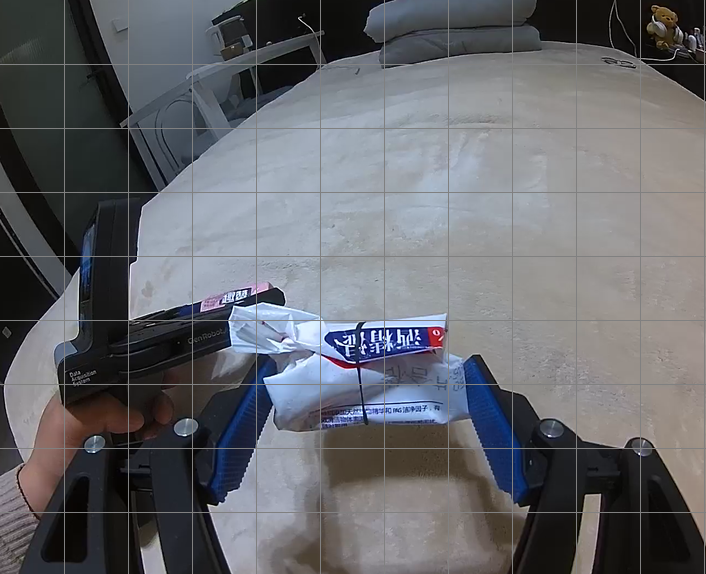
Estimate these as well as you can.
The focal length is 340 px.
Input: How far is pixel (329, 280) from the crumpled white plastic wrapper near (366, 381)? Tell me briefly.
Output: I get 17.1 centimeters.
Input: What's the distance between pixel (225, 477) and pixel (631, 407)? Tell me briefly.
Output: roughly 21.0 centimeters
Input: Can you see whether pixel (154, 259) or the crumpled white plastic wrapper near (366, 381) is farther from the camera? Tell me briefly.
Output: Farther: pixel (154, 259)
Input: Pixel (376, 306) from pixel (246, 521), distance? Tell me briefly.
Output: Approximately 16.9 centimeters.
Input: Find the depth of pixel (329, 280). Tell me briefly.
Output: Pixel (329, 280) sits about 27.1 centimeters away.
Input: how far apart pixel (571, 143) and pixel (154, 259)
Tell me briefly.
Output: My estimate is 57.1 centimeters.
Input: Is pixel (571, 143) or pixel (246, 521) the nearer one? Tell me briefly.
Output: Pixel (246, 521), it seems.
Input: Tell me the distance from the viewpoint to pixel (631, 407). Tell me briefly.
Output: Around 13.9 centimeters.
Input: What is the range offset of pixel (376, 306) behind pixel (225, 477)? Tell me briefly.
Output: About 17.0 centimeters further away.
